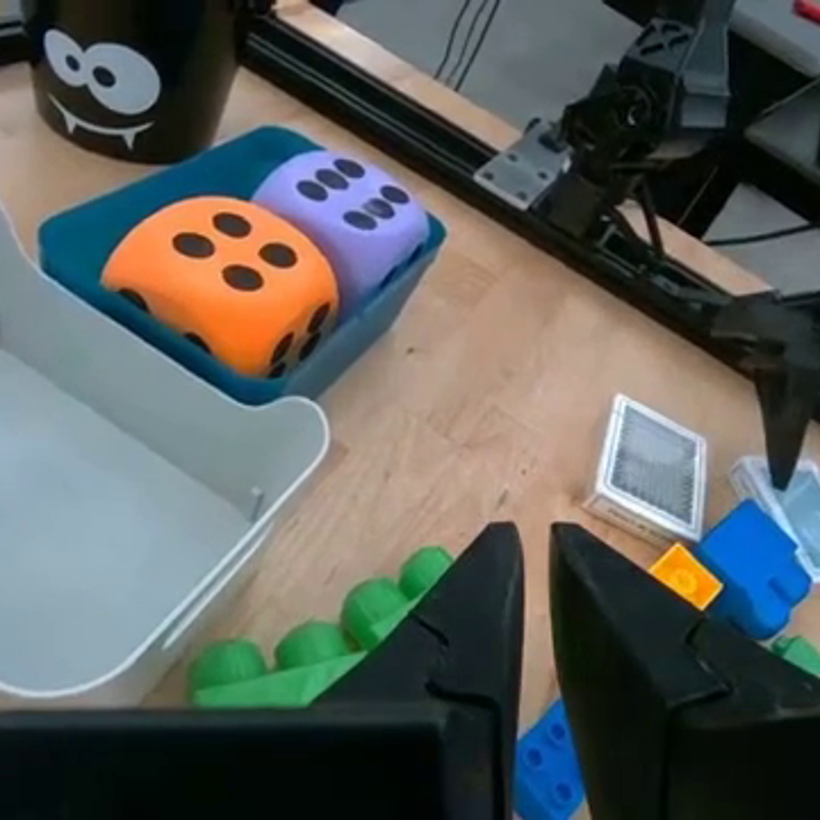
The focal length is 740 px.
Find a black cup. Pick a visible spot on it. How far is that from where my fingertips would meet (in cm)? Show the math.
Where the fingertips would meet: at (529, 548), depth ≈ 11.0 cm
Black cup: at (133, 58), depth ≈ 40.8 cm
Forward = object depth - fingertip depth = 40.8 - 11.0 = 29.8 cm
Right of the fingertips ≈ -19.3 cm
Down from the fingertips ≈ -22.0 cm
Straight-line distance = sqrt(forward^2 + right^2 + down^2) = sqrt(29.8^2 + (-19.3)^2 + (-22.0)^2) = 41.8 cm
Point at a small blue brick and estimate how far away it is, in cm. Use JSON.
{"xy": [550, 777], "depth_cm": 28.2}
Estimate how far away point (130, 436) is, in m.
0.327
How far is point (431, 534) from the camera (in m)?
0.363
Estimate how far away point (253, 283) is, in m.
0.307
